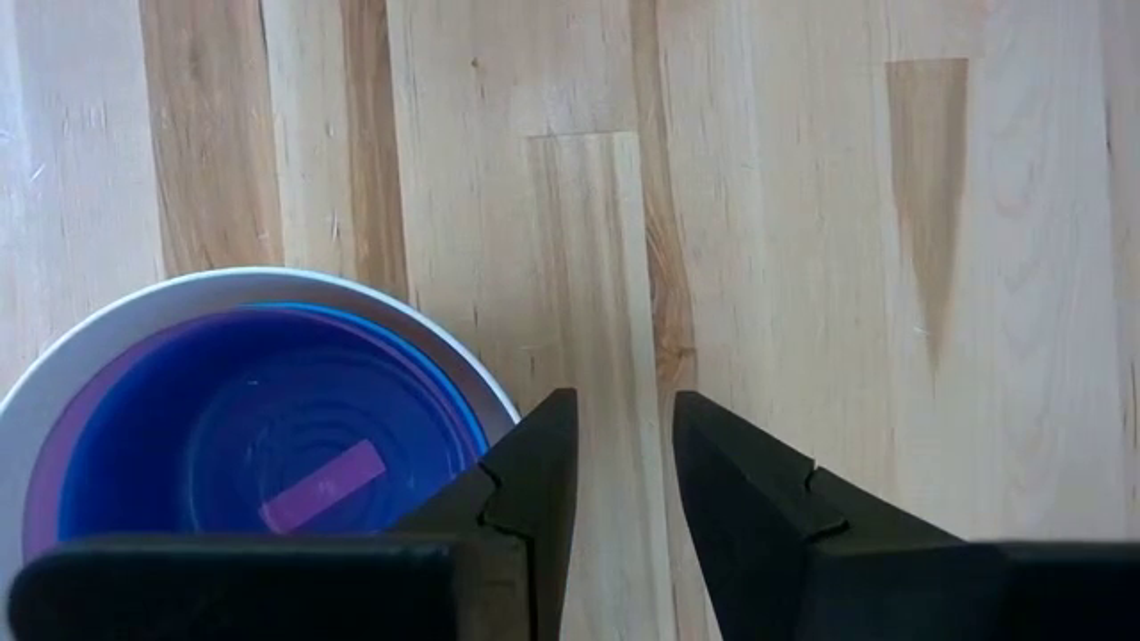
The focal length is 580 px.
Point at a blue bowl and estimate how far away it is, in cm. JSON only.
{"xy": [282, 426], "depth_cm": 19.5}
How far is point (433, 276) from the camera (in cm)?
21.2
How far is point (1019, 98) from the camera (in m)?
0.216
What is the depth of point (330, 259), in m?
0.211
